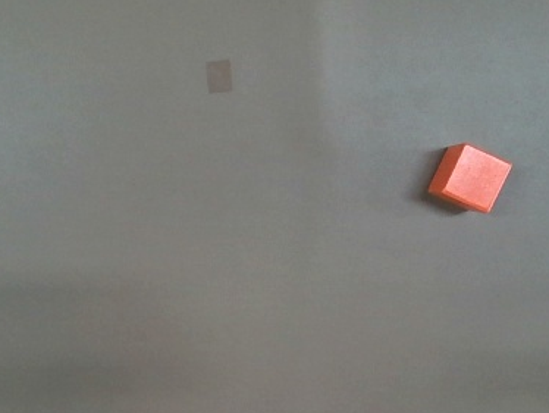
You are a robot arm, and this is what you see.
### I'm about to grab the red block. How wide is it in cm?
5.9

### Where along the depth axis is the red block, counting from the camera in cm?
52.0

